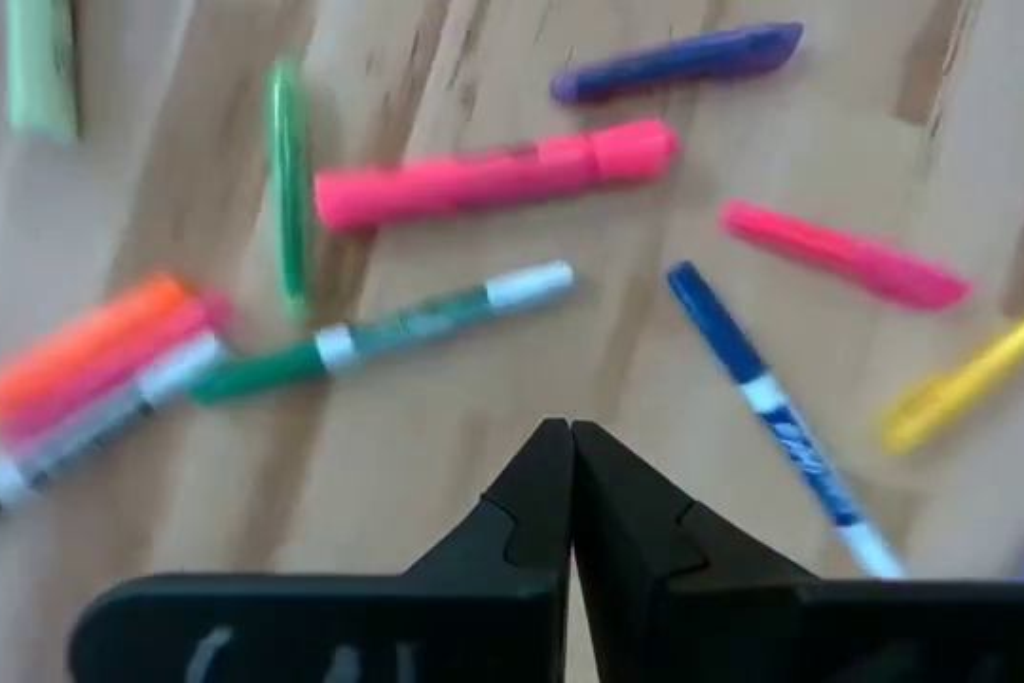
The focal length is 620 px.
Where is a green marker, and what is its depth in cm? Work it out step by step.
Position in the image: (342, 344)
Opposite edges: (193, 395), (572, 271)
Size in the image = sqrt((572 - 193)^2 + (395 - 271)^2) = 399 px
Actual size ≈ 13.6 cm
Distance = focal length * actual size / size in the image = 620 * 13.6 / 399 = 21.1 cm
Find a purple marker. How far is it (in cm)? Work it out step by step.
Position in the image: (748, 50)
Opposite edges: (553, 83), (796, 42)
Size in the image = sqrt((796 - 553)^2 + (83 - 42)^2) = 246 px
Actual size ≈ 8.6 cm
Distance = focal length * actual size / size in the image = 620 * 8.6 / 246 = 21.7 cm
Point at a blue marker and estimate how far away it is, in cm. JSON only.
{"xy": [731, 344], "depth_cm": 21.0}
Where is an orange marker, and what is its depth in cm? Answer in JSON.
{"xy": [31, 376], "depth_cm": 20.8}
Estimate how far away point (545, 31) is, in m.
0.218
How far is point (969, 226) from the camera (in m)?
0.219
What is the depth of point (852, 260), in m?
0.212
